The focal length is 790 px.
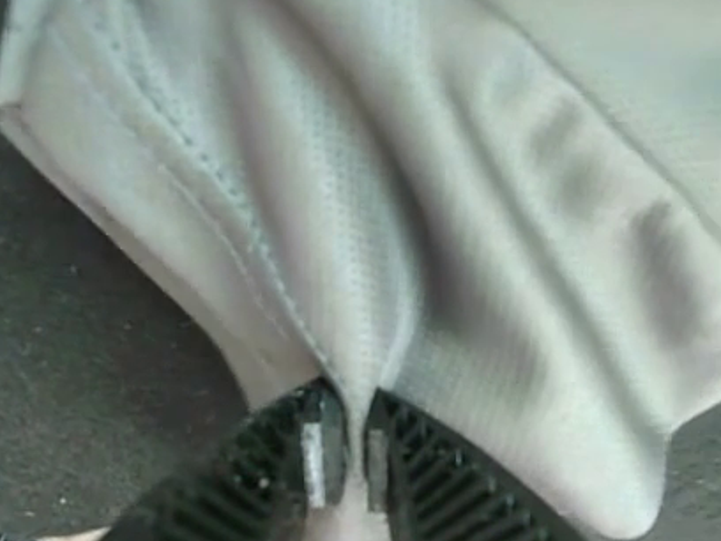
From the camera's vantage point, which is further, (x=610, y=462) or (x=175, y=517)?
(x=610, y=462)

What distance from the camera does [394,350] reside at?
0.14m

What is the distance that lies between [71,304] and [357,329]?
0.229ft

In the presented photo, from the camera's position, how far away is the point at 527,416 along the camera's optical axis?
0.457 ft

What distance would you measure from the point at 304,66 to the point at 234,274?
3.7 centimetres

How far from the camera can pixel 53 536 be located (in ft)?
0.69

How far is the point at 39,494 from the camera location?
0.20 metres

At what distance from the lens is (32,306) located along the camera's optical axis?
0.557ft

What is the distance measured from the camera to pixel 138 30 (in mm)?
123

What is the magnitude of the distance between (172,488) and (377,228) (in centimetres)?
5.1

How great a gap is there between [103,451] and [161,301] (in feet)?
0.16

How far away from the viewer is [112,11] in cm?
12.1

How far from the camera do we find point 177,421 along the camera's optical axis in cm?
18.4

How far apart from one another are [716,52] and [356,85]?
0.05 meters

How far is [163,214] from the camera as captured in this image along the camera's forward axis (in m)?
0.13

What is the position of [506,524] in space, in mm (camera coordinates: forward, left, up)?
(96, -18, -31)

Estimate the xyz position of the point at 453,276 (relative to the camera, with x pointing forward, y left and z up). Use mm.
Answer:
(133, -16, -1)

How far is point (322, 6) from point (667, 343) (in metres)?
0.08

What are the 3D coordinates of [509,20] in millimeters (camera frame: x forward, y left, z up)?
(116, -22, 36)
